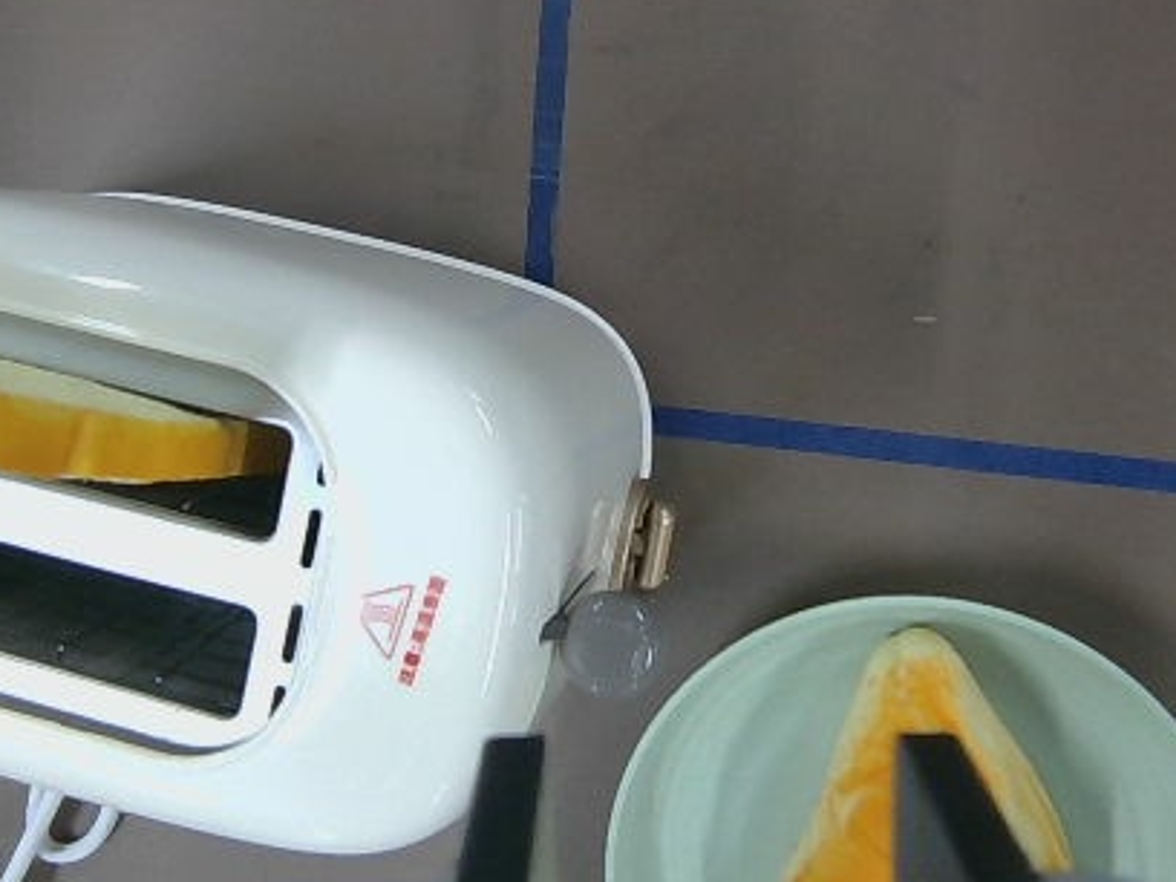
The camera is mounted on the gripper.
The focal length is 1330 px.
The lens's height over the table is 434 millimeters.
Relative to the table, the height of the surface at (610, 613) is 145 millimeters.
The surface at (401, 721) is 168 millimeters above the table.
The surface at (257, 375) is 163 millimeters above the table.
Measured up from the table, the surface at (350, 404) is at 163 millimeters.
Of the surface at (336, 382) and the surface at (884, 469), the surface at (884, 469) is lower.
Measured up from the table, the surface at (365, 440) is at 164 millimeters.
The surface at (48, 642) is 150 millimeters above the table.
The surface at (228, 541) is 160 millimeters above the table.
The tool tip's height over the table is 284 millimeters.
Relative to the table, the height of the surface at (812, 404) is 0 millimeters.
